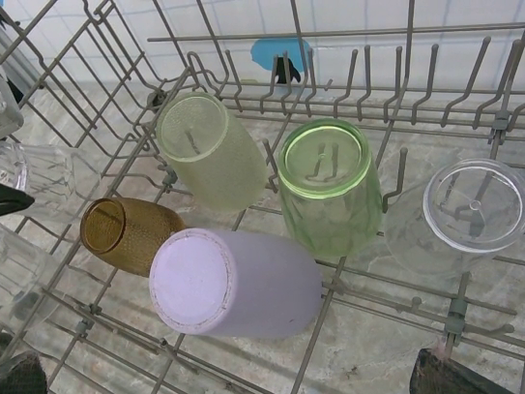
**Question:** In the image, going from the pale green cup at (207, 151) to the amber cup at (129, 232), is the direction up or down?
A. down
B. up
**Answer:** A

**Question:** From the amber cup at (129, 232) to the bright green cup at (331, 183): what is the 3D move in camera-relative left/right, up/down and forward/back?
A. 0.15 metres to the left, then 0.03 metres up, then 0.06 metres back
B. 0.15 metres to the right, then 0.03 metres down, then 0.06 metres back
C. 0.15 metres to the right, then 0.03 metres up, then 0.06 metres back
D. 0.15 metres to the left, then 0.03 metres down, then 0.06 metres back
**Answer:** C

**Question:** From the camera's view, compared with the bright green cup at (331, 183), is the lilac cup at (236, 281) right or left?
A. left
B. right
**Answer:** A

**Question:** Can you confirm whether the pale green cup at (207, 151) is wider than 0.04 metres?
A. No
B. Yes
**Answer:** B

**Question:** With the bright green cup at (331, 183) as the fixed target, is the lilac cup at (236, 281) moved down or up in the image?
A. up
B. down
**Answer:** A

